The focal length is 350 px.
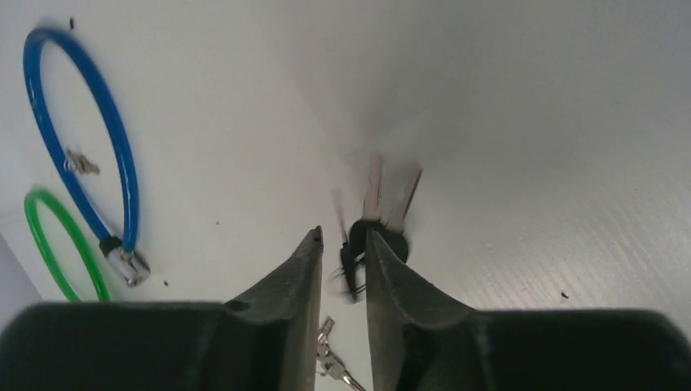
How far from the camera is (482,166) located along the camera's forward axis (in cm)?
14.7

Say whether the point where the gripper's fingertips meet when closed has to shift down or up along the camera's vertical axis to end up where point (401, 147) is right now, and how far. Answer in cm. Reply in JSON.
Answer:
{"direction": "up", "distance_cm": 3.9}

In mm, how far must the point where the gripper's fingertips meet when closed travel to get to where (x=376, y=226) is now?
35

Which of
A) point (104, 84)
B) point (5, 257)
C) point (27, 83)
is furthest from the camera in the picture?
point (5, 257)

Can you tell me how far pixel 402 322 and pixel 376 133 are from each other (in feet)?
0.39

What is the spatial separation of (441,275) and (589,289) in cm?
6.2

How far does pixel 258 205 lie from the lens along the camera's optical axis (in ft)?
0.77

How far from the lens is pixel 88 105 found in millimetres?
325

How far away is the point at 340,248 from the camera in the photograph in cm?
20.7

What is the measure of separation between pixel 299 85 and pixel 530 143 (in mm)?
115

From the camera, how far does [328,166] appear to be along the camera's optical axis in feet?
0.63

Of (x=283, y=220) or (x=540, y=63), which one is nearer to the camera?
(x=540, y=63)

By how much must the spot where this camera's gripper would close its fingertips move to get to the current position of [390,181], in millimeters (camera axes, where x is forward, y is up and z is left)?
(24, 24, -22)

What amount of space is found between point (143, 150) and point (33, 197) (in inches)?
13.99

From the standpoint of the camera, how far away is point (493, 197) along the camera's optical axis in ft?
0.49

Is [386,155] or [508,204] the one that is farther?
[386,155]

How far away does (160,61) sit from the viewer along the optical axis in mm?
243

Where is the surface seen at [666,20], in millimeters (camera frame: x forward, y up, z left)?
(104, 52, -94)

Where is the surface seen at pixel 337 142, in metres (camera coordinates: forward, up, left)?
(0.183, 0.027, 0.006)

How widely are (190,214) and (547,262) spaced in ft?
0.84

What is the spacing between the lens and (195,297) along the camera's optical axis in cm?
33.3

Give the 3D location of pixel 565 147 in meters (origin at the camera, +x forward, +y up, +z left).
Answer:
(0.128, 0.018, -0.080)

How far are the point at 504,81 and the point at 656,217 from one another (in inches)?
2.76

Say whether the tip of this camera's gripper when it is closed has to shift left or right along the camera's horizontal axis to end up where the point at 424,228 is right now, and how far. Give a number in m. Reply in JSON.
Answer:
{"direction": "right", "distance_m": 0.039}

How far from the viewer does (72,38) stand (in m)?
0.30

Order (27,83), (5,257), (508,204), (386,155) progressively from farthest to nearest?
1. (5,257)
2. (27,83)
3. (386,155)
4. (508,204)
